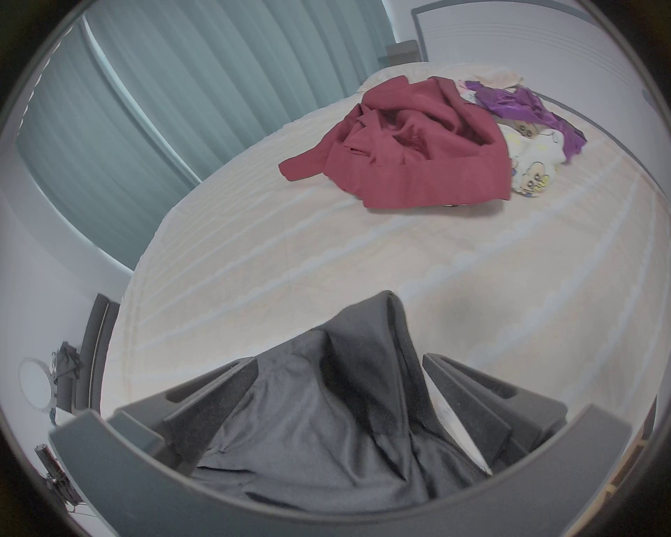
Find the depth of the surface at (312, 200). About 0.277 m from the camera.
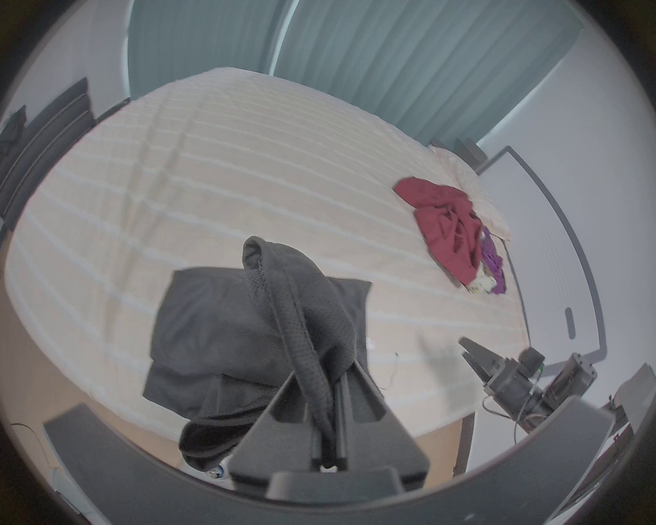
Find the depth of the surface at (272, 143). About 0.404 m from the camera.
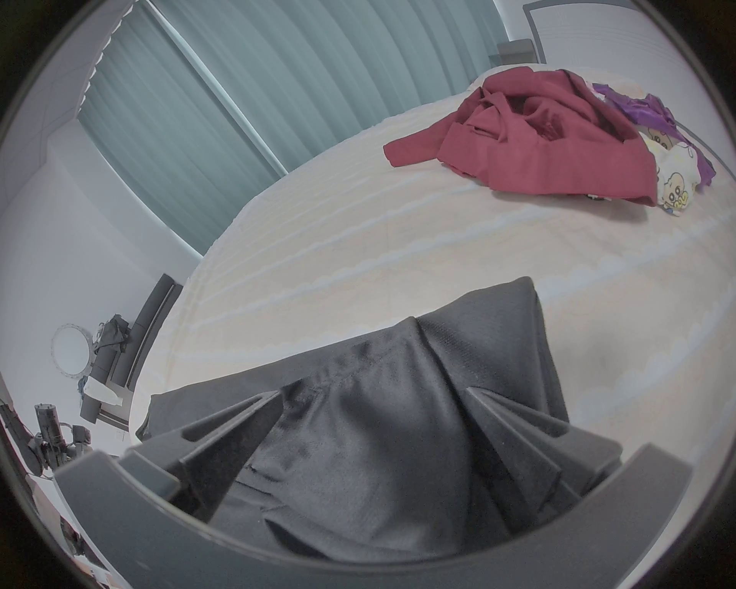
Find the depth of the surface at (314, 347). About 0.167 m from the camera.
